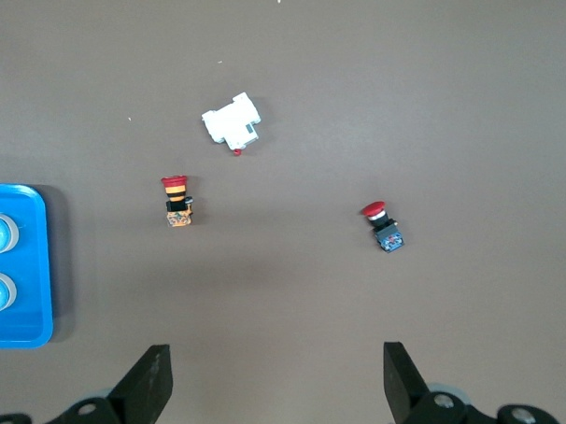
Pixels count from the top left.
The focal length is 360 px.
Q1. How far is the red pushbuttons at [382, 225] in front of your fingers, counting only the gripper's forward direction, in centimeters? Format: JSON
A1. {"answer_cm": 41.0}

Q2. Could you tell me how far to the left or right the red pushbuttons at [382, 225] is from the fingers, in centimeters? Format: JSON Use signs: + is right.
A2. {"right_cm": 14.4}

